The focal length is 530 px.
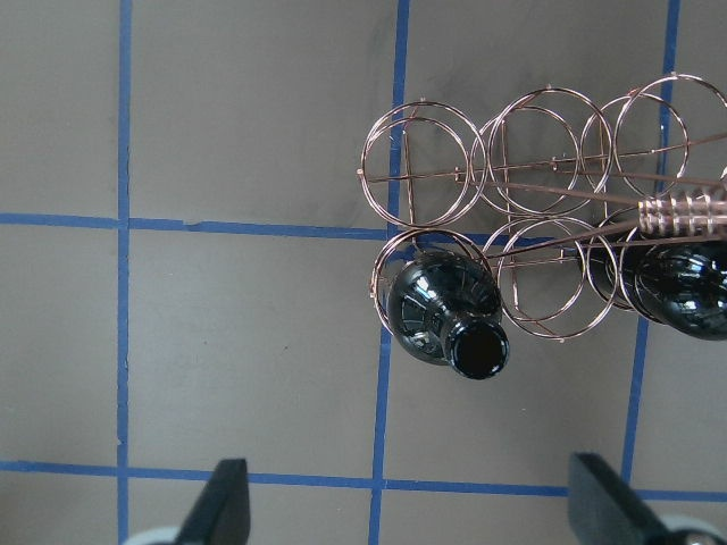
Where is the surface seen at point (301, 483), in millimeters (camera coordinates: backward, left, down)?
(-505, 66, 206)

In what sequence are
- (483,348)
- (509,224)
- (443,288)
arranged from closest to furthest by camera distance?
(483,348)
(443,288)
(509,224)

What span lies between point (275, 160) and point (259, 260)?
9.2 centimetres

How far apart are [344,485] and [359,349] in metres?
0.14

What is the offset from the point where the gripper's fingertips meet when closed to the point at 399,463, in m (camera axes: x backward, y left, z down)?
(-0.344, -0.017, 0.127)

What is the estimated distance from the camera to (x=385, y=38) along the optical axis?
46.1 centimetres

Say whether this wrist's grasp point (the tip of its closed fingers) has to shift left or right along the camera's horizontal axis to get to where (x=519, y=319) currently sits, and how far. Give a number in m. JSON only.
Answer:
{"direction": "right", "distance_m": 0.120}

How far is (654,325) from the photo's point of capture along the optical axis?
1.603 ft

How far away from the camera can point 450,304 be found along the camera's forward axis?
0.963 ft

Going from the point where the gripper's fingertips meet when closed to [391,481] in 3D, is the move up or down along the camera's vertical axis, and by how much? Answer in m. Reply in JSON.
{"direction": "down", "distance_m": 0.145}

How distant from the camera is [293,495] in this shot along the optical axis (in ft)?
1.66

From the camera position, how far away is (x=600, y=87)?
1.529ft

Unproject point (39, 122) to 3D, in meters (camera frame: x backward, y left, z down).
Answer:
(-0.467, 0.296, -0.132)

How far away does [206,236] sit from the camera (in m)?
0.48

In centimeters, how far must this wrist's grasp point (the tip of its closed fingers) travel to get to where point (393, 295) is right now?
17.6

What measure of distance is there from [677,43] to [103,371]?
60.2cm

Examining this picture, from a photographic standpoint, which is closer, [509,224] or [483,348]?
[483,348]

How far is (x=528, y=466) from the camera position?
1.652 feet

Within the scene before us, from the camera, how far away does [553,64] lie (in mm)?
464

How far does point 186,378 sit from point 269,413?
0.09 m

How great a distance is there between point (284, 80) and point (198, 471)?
375mm

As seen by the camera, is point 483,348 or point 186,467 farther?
point 186,467

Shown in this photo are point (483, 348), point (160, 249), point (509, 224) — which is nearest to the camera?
point (483, 348)

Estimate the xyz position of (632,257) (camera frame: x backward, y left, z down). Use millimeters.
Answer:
(-366, -183, -8)

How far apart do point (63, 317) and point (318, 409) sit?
25.3cm

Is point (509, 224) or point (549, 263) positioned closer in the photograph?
point (509, 224)

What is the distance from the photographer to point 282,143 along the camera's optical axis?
0.47 metres
